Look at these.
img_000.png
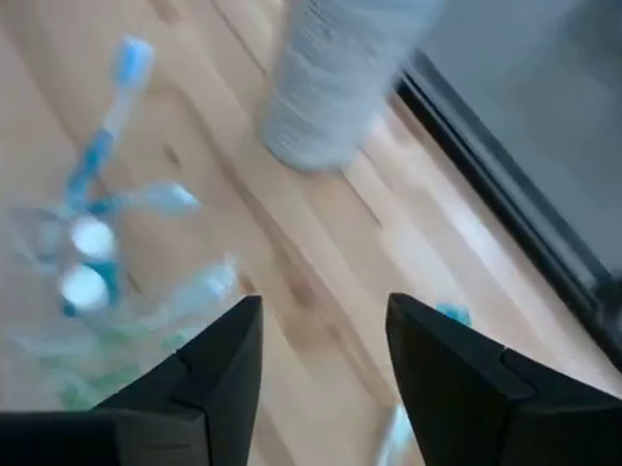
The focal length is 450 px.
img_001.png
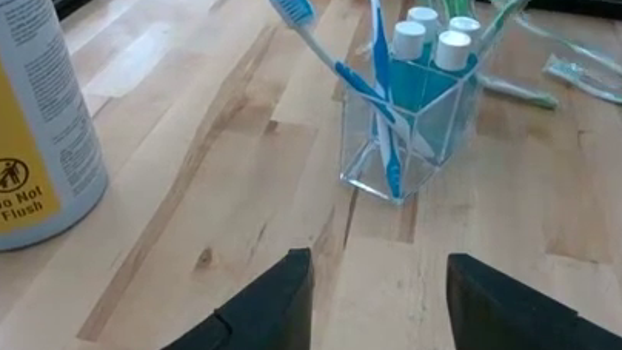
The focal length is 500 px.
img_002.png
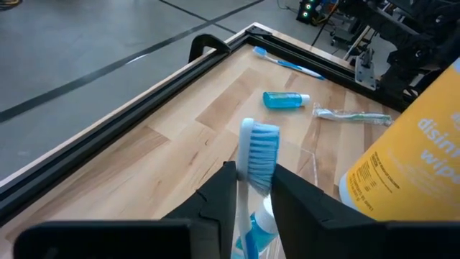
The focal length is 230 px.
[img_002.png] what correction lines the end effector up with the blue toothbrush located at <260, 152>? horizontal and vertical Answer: The offset is 0.002 meters right and 0.012 meters up.
